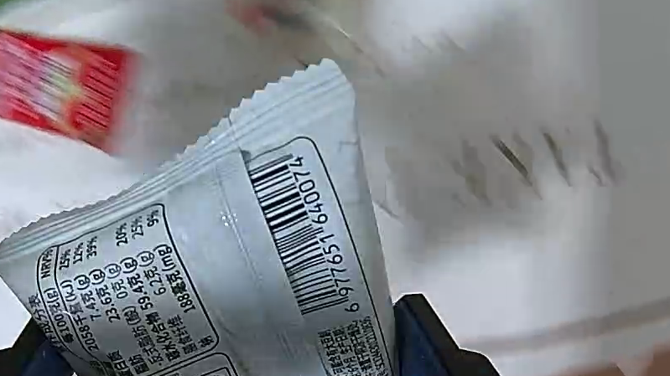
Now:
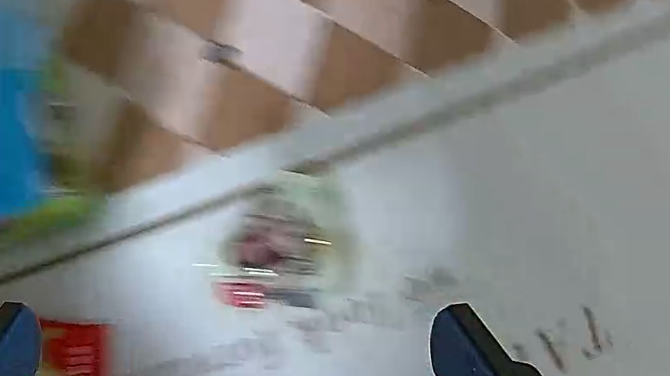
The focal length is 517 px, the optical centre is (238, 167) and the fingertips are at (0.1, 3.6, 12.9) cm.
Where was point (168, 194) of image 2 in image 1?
out of view
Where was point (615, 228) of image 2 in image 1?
[636, 56]
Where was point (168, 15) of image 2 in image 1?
out of view
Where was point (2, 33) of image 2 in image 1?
out of view
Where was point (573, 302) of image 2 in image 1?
[584, 114]
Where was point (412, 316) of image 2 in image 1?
[414, 75]
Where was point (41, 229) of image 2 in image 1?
out of view
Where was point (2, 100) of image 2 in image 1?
out of view
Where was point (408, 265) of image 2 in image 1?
[417, 29]
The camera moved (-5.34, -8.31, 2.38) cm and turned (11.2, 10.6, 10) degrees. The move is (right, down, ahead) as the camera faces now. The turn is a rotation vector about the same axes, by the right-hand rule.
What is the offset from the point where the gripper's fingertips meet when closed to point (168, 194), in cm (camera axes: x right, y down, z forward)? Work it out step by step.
In image 1: out of view, so can't triangulate
Estimated depth ≈ 28.2 cm
Right of the camera = (x - centre x) * depth / focal length = (168 - 238) * 28.2 / 517 = -3.8 cm
Down from the camera = (y - centre y) * depth / focal length = (194 - 167) * 28.2 / 517 = 1.5 cm
From the fingertips = (right, down, depth) - fingertips = (-3.8, 1.5, 28.2) - (0.1, 3.6, 12.9) = (-3.9, -2.1, 15.3) cm
Between the fingers? no
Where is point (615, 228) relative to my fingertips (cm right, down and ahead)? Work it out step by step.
In image 1: (636, 56)
Lens distortion: large, but it has little effect on this depth
Without the rotation = (636, 56) rotated by (-11.2, -10.6, -10) degrees = (480, 114)
Shift in x = 480 - 615 = -135 px
Pixels from centre = 480 - 238 = 242 px
Depth = (focal length * move right - pixels from centre * move ahead) / shift = (517 * (-5.34) - 242 * 2.38) / (-135) = (-2760.78 - 575.96) / (-135) = -3336.74 / (-135) = 24.7 cm
Right of the camera ≈ 22.4 cm
Down from the camera ≈ 3.6 cm
From the fingertips = (right, down, depth) - fingertips = (22.4, 3.6, 24.7) - (0.1, 3.6, 12.9) = (22.3, 0.0, 11.8) cm
Between the fingers? no
